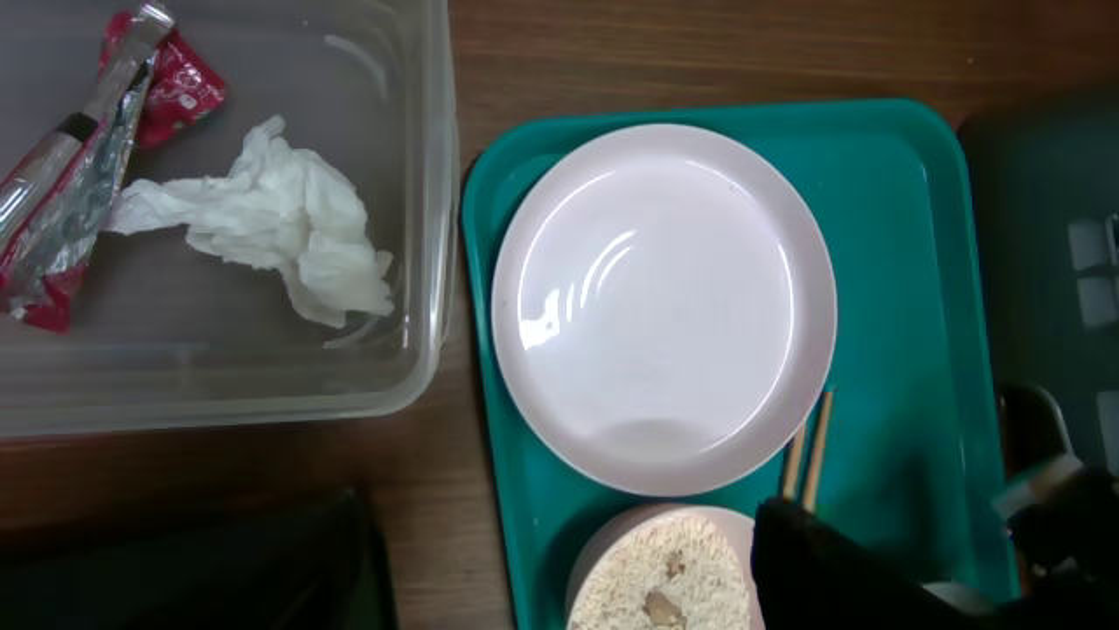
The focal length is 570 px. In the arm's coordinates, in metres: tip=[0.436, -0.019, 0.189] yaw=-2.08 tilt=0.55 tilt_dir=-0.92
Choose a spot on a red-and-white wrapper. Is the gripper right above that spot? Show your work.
Red-and-white wrapper: pixel (105, 140)
Where the gripper would land: (466, 399)
Offset right in the picture ≈ -0.140 m
Offset up in the picture ≈ 0.103 m
Picture right, in the arm's axes = (cos(yaw), sin(yaw)) = (cos(-2.08), sin(-2.08)) = (-0.487, -0.873)
Picture up, in the arm's axes = (-sin(yaw), cos(yaw)) = (0.873, -0.487)
Move = offset right × picture right + offset up × picture up = -0.140 × (-0.487, -0.873) + 0.103 × (0.873, -0.487) = (0.158, 0.072) m
Goal = tip + move = (0.436, -0.019) + (0.158, 0.072) = (0.594, 0.053) m
Distance to move = √(0.158² + 0.072²) = 0.174 m
Lined up (within 0.02 m)? 0.174 ≥ 0.02, so no
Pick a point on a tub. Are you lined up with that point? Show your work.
Tub: pixel (425, 209)
Where the gripper would land: (466, 399)
Offset right in the picture ≈ -0.022 m
Offset up in the picture ≈ 0.072 m
Picture right, in the arm's axes = (cos(yaw), sin(yaw)) = (cos(-2.08), sin(-2.08)) = (-0.487, -0.873)
Picture up, in the arm's axes = (-sin(yaw), cos(yaw)) = (0.873, -0.487)
Move = offset right × picture right + offset up × picture up = -0.022 × (-0.487, -0.873) + 0.072 × (0.873, -0.487) = (0.074, -0.016) m
Goal = tip + move = (0.436, -0.019) + (0.074, -0.016) = (0.510, -0.035) m
Distance to move = √(0.074² + (-0.016)²) = 0.076 m
Lined up (within 0.02 m)? 0.076 ≥ 0.02, so no
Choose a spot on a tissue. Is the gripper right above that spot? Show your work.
Tissue: pixel (291, 219)
Where the gripper would land: (466, 399)
Offset right in the picture ≈ -0.074 m
Offset up in the picture ≈ 0.077 m
Picture right, in the arm's axes = (cos(yaw), sin(yaw)) = (cos(-2.08), sin(-2.08)) = (-0.487, -0.873)
Picture up, in the arm's axes = (-sin(yaw), cos(yaw)) = (0.873, -0.487)
Move = offset right × picture right + offset up × picture up = -0.074 × (-0.487, -0.873) + 0.077 × (0.873, -0.487) = (0.103, 0.027) m
Goal = tip + move = (0.436, -0.019) + (0.103, 0.027) = (0.539, 0.008) m
Distance to move = √(0.103² + 0.027²) = 0.106 m
Lined up (within 0.02 m)? 0.106 ≥ 0.02, so no
